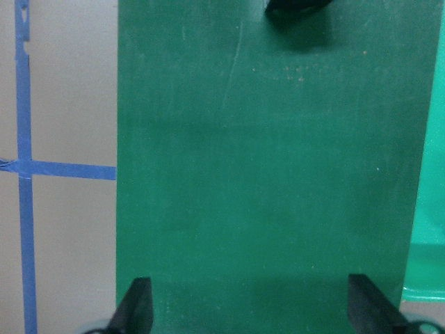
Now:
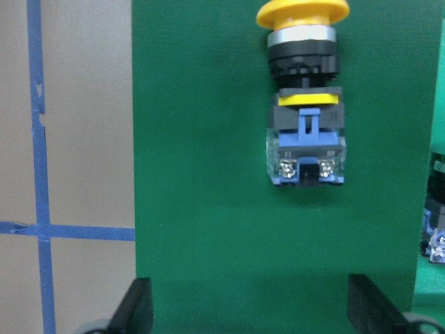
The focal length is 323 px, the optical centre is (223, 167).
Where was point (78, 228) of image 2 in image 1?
[61, 165]
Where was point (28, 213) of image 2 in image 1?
[9, 147]
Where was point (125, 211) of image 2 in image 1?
[112, 148]
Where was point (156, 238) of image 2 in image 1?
[142, 151]
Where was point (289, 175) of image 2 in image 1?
moved
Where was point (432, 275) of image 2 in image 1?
[429, 223]
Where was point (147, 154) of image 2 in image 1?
[135, 58]
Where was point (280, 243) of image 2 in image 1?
[275, 160]
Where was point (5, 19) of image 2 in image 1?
out of view
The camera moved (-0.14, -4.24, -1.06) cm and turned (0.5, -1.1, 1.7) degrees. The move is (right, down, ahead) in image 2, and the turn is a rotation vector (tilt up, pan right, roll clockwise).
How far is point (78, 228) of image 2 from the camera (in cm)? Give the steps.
In image 1: (61, 165)
Lens distortion: small
Corrected for the turn = (61, 165) rotated by (-0.5, 1.1, -1.7) degrees = (69, 172)
Shift in y = 172 − 228 = -56 px
Pixels from centre = 172 − 167 = 5 px
Depth = (focal length × move down − pixels from centre × move ahead) / shift = (323 × (-4.24) − 5 × (-1.06)) / (-56) = (-1369.52 − (-5.3)) / (-56) = -1364.22 / (-56) = 24.4 cm
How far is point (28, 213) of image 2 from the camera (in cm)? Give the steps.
In image 1: (9, 147)
Lens distortion: small
Corrected for the turn = (9, 147) rotated by (-0.5, 1.1, -1.7) degrees = (17, 156)
Shift in y = 156 − 213 = -57 px
Pixels from centre = 156 − 167 = -11 px
Depth = (focal length × move down − pixels from centre × move ahead) / shift = (323 × (-4.24) − (-11) × (-1.06)) / (-57) = (-1369.52 − 11.66) / (-57) = -1381.18 / (-57) = 24.2 cm
